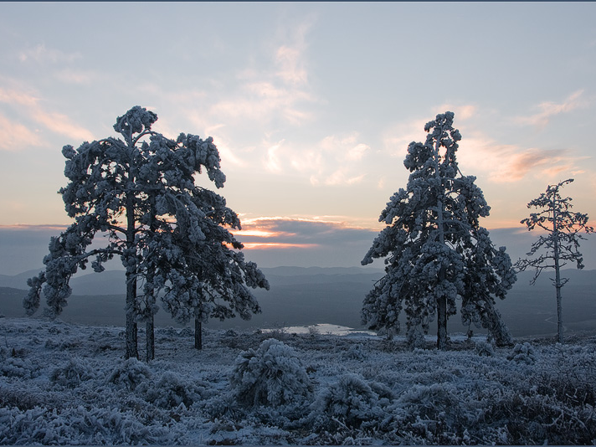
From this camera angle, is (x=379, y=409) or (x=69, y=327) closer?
(x=379, y=409)

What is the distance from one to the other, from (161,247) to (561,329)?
24106 mm

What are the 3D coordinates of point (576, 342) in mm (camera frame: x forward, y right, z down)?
(22207, 17081, 7317)

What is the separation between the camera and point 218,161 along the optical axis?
57.5ft

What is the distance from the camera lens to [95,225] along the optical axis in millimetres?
16555

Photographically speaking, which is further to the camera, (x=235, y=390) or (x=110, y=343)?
(x=110, y=343)

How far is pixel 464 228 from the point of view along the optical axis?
726 inches

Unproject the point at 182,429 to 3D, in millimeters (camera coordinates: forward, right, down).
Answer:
(6808, -2125, 3820)

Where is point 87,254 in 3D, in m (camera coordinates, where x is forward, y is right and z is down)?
(16.21, -9.23, 1.38)

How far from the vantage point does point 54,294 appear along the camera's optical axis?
15334 mm

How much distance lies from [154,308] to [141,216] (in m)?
4.59

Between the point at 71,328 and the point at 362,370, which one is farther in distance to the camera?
the point at 71,328

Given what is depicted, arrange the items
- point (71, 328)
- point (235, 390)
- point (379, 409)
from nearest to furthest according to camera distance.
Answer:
point (379, 409) → point (235, 390) → point (71, 328)

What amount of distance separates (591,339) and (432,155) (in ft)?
56.5

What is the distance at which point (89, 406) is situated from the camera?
7.69 meters

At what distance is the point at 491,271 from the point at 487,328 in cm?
296

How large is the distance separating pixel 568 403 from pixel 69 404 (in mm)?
9960

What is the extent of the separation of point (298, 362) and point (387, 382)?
2393 millimetres

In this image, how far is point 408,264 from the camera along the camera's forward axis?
18.3 meters

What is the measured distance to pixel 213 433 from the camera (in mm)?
6839

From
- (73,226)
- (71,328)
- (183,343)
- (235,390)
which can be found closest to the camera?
(235,390)

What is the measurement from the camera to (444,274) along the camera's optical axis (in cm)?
1815

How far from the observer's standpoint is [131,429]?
6.31 metres
